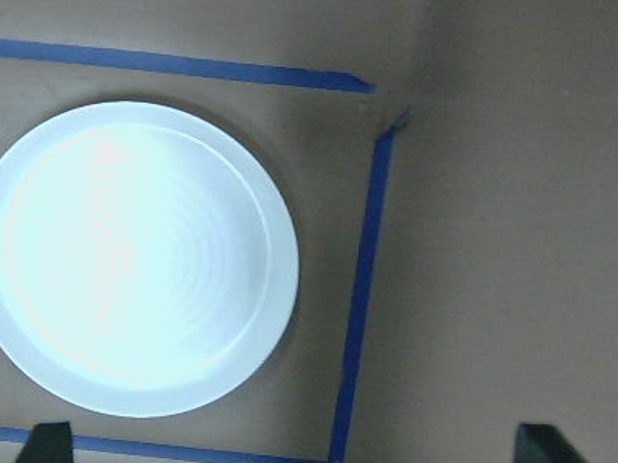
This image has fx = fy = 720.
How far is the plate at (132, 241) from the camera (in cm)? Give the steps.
Physical span ≈ 18.4 cm
Edges: (132, 103), (132, 415)
Apparent span = 415 - 103 = 312 px
Depth = focal length · physical span / apparent span = 720 · 18.4 / 312 = 42.5 cm
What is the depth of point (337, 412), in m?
0.437
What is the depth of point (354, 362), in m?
0.429
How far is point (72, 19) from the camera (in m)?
0.387
